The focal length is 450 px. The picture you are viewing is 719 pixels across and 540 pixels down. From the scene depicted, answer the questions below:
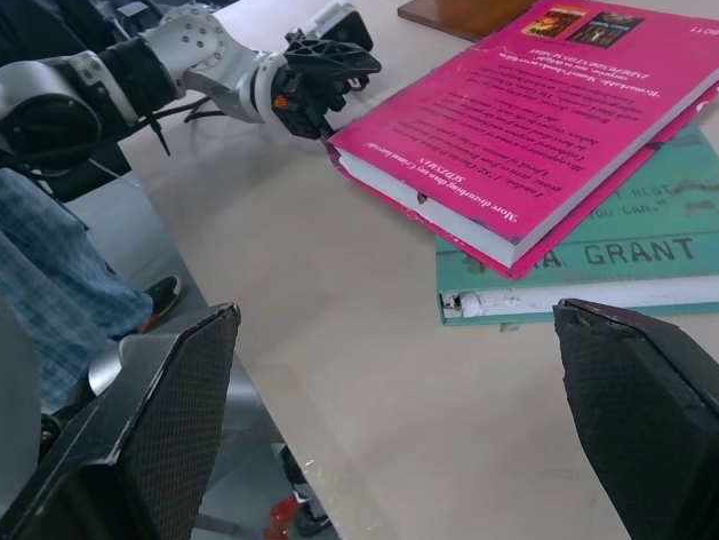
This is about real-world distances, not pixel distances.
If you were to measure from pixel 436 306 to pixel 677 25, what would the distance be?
26.0 centimetres

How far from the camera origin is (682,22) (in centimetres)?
31.1

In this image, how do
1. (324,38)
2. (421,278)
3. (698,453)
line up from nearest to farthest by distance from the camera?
(698,453)
(421,278)
(324,38)

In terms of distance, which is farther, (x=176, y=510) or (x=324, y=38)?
(x=324, y=38)

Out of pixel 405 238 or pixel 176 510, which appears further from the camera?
pixel 405 238

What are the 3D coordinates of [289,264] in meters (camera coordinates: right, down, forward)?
(-0.051, -0.004, 0.328)

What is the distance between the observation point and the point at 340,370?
26.3cm

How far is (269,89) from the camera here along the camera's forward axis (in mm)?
361

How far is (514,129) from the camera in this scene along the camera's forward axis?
28.2 cm

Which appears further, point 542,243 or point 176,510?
point 542,243

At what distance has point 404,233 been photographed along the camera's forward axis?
12.67 inches

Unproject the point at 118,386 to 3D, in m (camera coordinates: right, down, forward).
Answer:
(-0.036, 0.017, 0.066)

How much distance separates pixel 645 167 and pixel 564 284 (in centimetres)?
10.0

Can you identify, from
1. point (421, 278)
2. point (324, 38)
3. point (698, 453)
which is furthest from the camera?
point (324, 38)

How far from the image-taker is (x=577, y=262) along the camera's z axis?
244mm

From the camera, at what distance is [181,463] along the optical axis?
69mm

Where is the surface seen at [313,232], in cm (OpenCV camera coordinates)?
(-3.5, -2.8, 34.4)

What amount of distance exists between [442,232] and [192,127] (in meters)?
0.351

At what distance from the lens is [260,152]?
43.5 centimetres

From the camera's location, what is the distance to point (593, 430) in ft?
0.277

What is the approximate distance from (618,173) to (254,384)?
248 millimetres

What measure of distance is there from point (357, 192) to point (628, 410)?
0.305 meters

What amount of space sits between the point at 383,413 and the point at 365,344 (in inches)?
1.76
